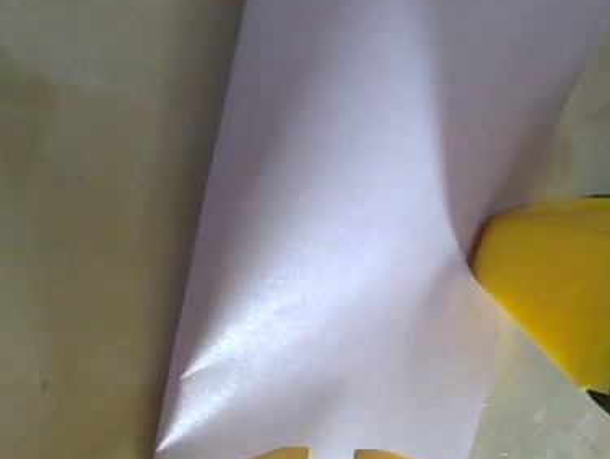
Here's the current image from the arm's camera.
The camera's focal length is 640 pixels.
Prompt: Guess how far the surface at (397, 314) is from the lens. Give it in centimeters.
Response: 13.2

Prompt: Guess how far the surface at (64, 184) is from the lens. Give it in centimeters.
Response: 7.8

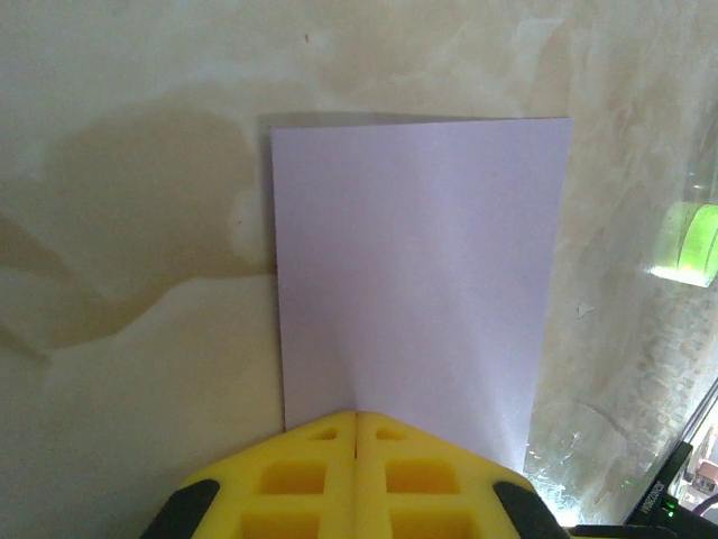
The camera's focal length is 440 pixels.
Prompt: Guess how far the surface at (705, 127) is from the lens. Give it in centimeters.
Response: 21.1

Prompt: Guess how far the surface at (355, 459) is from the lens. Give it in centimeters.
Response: 7.0

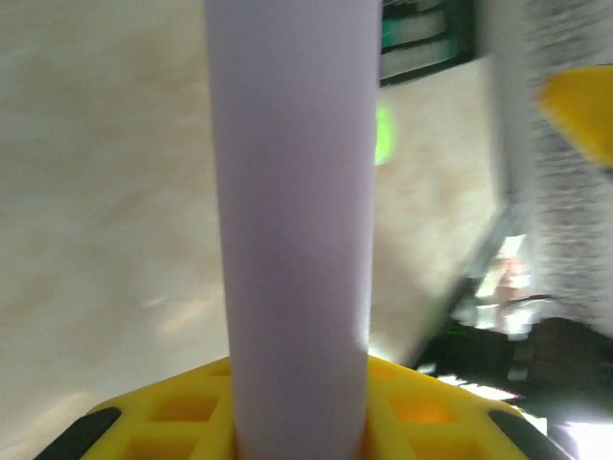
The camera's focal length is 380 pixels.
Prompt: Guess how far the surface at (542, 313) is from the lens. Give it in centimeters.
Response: 66.9

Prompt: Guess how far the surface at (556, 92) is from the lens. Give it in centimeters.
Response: 20.5

